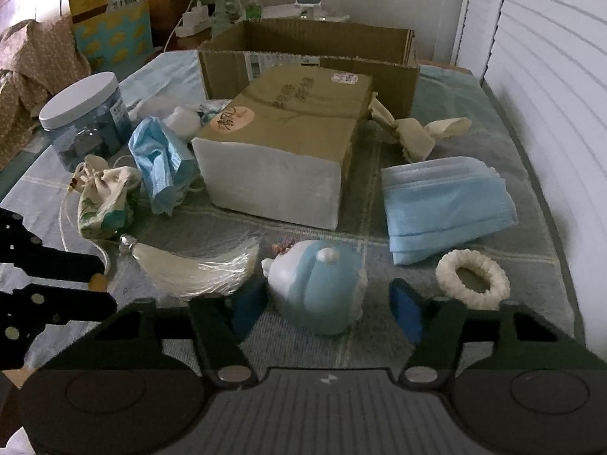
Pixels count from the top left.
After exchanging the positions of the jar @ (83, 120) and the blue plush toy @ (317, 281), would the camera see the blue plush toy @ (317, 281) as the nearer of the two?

no

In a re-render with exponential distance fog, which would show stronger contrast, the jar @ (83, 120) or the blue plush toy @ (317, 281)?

the blue plush toy

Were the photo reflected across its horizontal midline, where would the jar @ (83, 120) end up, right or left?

left

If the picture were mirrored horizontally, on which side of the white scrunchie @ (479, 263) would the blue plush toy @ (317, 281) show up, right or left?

right

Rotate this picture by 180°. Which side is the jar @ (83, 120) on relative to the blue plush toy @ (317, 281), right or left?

right

